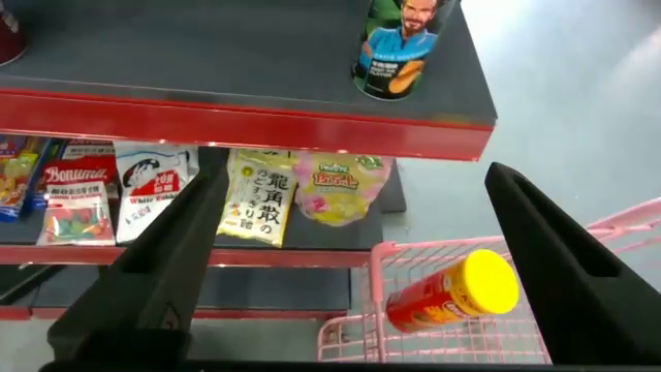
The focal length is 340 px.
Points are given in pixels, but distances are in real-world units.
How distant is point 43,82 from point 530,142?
1.757 meters

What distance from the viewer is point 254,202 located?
66.7 centimetres

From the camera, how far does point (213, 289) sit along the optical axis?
97.4 cm

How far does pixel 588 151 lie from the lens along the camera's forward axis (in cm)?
159.1

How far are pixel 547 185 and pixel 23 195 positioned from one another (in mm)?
1734

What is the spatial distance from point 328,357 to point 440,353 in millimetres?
345

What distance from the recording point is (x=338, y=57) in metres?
0.326

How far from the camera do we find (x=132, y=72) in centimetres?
28.9

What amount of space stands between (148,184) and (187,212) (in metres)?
0.627

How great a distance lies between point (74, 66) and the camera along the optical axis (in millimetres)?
285

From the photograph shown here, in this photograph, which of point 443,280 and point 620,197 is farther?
point 620,197

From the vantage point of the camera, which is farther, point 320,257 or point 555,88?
point 555,88

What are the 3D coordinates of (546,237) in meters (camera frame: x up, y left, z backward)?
(-0.012, -0.058, -0.089)

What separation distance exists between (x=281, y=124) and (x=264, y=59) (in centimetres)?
6.9

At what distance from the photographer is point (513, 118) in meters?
1.635

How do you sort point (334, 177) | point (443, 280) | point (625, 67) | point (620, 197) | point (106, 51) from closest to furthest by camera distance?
1. point (106, 51)
2. point (443, 280)
3. point (334, 177)
4. point (620, 197)
5. point (625, 67)

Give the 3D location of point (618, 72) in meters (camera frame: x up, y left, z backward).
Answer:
(0.666, -1.643, -1.909)

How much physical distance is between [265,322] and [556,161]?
1430 mm

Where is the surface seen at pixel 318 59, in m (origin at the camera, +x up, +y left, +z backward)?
(0.124, 0.009, -0.322)

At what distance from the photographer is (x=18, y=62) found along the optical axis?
0.923 feet

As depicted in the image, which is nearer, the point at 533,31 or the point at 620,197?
the point at 620,197

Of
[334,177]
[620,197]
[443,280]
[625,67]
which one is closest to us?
[443,280]

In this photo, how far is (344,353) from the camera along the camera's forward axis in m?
0.984
